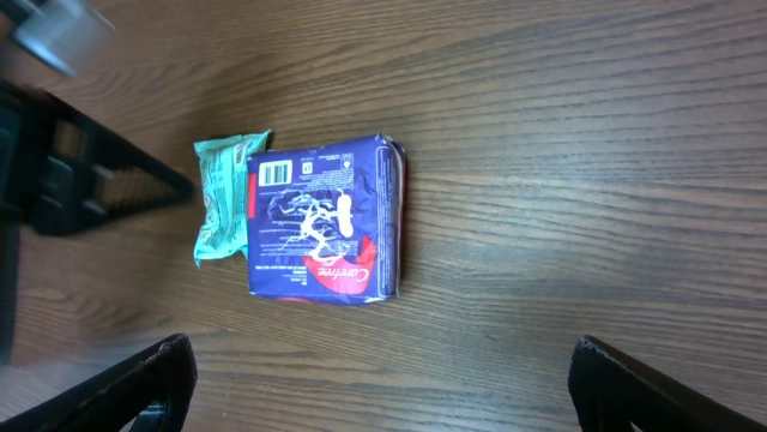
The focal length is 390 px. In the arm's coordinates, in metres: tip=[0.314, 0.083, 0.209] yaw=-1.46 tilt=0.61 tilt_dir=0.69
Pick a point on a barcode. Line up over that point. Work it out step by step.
Barcode: pixel (276, 172)
Going straight down, the gripper lands at: (484, 278)
Gap right in the picture ~ -0.154 m
Gap up in the picture ~ 0.084 m
Picture right, in the arm's axes = (cos(yaw), sin(yaw)) = (cos(-1.46), sin(-1.46)) = (0.111, -0.994)
Picture up, in the arm's axes = (-sin(yaw), cos(yaw)) = (0.994, 0.111)
Move = gap right * picture right + gap up * picture up = -0.154 * (0.111, -0.994) + 0.084 * (0.994, 0.111) = (0.066, 0.162) m
Target = tip + move = (0.314, 0.083) + (0.066, 0.162) = (0.380, 0.245) m
Distance to move = sqrt(0.066**2 + 0.162**2) = 0.175 m
Lined up already (within 0.02 m)? 0.175 >= 0.02, so no
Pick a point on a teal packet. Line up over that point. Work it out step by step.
Teal packet: pixel (222, 239)
Going straight down, the gripper lands at: (484, 278)
Gap right in the picture ~ -0.239 m
Gap up in the picture ~ 0.030 m
Picture right, in the arm's axes = (cos(yaw), sin(yaw)) = (cos(-1.46), sin(-1.46)) = (0.111, -0.994)
Picture up, in the arm's axes = (-sin(yaw), cos(yaw)) = (0.994, 0.111)
Move = gap right * picture right + gap up * picture up = -0.239 * (0.111, -0.994) + 0.030 * (0.994, 0.111) = (0.003, 0.241) m
Target = tip + move = (0.314, 0.083) + (0.003, 0.241) = (0.317, 0.324) m
Distance to move = sqrt(0.003**2 + 0.241**2) = 0.241 m
Lined up already (within 0.02 m)? 0.241 >= 0.02, so no
